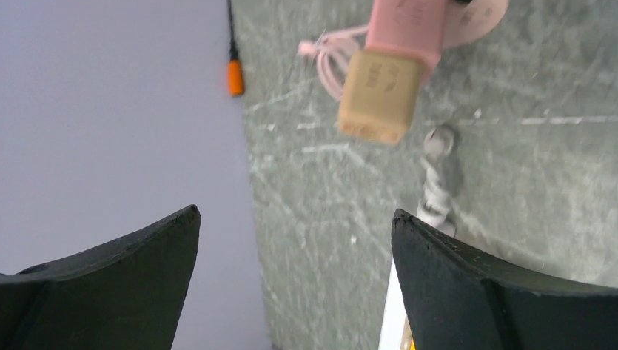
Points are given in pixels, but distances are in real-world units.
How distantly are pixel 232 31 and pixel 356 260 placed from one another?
488 millimetres

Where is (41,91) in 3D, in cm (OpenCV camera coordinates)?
(-36.0, -11.3, 42.6)

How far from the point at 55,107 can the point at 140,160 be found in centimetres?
13.5

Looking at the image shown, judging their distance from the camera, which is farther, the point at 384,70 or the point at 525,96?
the point at 525,96

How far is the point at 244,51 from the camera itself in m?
0.611

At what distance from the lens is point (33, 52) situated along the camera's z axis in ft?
1.369

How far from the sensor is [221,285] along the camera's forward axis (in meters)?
0.661

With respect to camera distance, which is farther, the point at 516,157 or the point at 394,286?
the point at 394,286

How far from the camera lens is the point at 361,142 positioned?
460mm

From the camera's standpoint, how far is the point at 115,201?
50.3 centimetres

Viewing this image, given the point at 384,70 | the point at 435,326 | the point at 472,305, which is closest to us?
the point at 472,305

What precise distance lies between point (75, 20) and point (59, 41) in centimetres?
3.9

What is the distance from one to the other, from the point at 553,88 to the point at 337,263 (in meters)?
0.383

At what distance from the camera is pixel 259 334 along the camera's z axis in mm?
742

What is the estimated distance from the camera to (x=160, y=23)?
52.9cm

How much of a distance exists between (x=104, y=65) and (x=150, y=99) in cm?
7.9

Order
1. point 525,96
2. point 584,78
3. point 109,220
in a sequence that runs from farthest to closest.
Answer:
1. point 109,220
2. point 525,96
3. point 584,78

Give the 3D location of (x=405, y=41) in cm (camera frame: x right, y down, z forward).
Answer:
(7.4, -10.3, 24.4)

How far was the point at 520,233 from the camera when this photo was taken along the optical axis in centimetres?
33.6

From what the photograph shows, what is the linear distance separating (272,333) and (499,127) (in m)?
0.649

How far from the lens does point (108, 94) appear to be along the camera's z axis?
1.588 ft

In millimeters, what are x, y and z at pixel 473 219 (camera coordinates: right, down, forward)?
(190, 52, 368)

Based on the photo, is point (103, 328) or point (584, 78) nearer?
point (103, 328)
